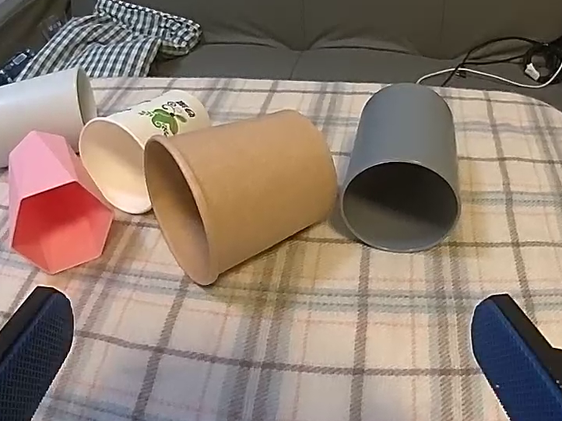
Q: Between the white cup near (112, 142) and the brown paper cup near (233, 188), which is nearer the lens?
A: the brown paper cup
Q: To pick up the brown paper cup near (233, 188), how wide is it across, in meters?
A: 0.071 meters
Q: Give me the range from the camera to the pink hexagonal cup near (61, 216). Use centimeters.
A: 30.1 centimeters
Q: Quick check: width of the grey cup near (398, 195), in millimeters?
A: 63 millimeters
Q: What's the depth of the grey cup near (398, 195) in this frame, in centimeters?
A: 32.3 centimeters
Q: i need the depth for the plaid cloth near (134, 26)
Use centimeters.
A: 102.1 centimeters
